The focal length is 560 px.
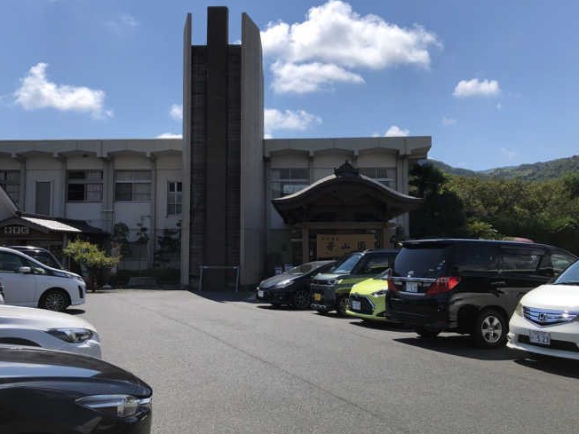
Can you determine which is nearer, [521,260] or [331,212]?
[521,260]

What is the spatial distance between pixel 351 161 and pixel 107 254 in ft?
51.8

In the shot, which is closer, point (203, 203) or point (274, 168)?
point (203, 203)

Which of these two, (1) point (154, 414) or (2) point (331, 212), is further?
(2) point (331, 212)

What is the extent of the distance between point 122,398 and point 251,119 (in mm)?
26483

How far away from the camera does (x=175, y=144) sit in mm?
32766

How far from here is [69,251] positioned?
25754 millimetres

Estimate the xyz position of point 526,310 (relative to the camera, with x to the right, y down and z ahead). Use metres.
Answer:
(3.52, 1.38, 8.38)

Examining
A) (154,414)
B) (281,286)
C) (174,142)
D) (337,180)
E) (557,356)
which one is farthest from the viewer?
(174,142)

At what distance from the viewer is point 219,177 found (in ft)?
90.8

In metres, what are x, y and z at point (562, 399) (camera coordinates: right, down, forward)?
(3.09, 2.07, 6.41)

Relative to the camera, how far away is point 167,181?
112 ft

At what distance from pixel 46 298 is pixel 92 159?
21.2m

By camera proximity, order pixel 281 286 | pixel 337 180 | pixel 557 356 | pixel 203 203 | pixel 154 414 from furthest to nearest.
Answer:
pixel 203 203, pixel 337 180, pixel 281 286, pixel 557 356, pixel 154 414

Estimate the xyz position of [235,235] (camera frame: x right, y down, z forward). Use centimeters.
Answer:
(-267, 92, 2761)

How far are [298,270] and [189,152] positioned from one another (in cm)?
1240

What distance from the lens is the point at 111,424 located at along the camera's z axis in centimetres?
329

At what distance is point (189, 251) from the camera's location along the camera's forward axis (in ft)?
90.2

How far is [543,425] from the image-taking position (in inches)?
213

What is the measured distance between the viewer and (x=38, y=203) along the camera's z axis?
34.2 m

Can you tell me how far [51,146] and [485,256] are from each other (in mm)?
29577

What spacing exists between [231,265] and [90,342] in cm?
2105

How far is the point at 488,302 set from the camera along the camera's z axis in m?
9.74
